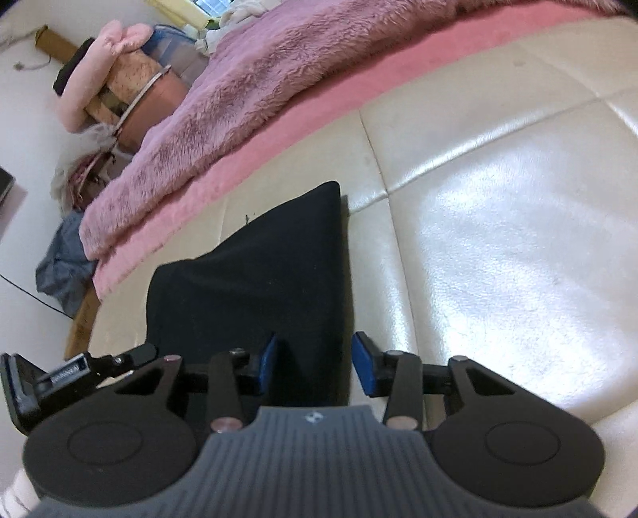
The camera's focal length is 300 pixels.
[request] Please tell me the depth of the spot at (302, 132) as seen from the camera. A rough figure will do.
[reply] The distance from the camera to the spot at (302, 132) is 342 mm.
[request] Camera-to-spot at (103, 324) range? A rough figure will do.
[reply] The spot at (103, 324) is at a depth of 576 mm.
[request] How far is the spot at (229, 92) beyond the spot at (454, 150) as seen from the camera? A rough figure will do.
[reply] The depth gap between the spot at (454, 150) and the farther spot at (229, 92) is 175 mm.
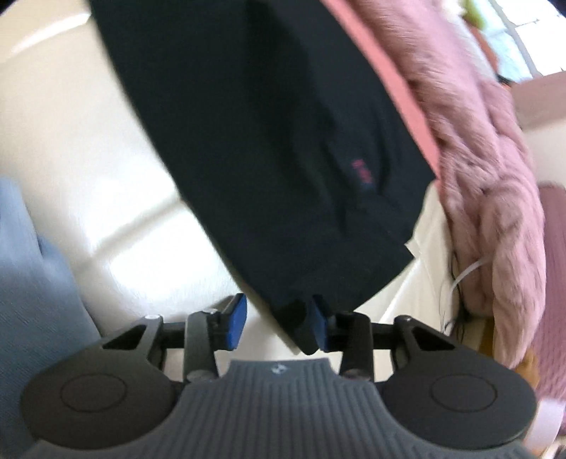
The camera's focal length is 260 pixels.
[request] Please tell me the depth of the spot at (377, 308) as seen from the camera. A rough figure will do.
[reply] The distance from the camera to the spot at (377, 308) is 260 mm.
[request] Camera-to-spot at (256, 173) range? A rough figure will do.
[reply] The spot at (256, 173) is at a depth of 198 mm.
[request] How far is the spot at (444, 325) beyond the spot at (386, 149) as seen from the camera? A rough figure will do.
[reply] The depth gap between the spot at (386, 149) and the farther spot at (444, 325) is 50 mm.
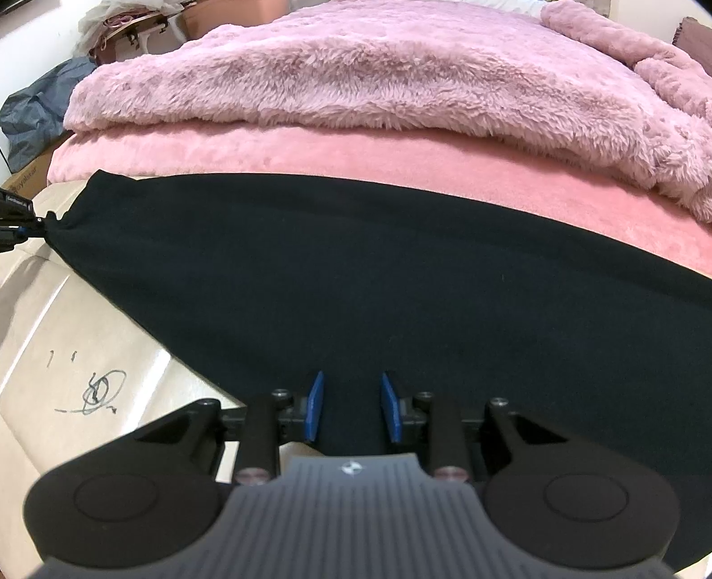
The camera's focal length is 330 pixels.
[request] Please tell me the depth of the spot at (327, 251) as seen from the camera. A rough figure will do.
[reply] The distance from the camera to the spot at (327, 251) is 207 mm.
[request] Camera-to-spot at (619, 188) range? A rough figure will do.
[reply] The spot at (619, 188) is at a depth of 266 mm.
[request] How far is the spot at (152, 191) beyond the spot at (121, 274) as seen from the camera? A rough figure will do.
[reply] The depth gap between the spot at (121, 274) and the farther spot at (152, 191) is 45 mm.
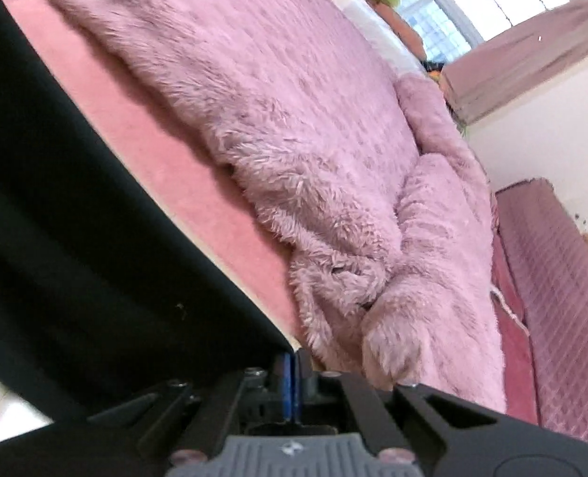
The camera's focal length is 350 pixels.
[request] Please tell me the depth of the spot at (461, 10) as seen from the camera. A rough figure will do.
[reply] The distance from the camera to the spot at (461, 10) is 2084 mm.
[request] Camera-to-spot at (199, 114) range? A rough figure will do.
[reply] The spot at (199, 114) is at a depth of 388 mm.
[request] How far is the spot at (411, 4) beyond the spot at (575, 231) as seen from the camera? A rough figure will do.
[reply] The depth gap between the spot at (575, 231) and the farther spot at (411, 4) is 799 mm.
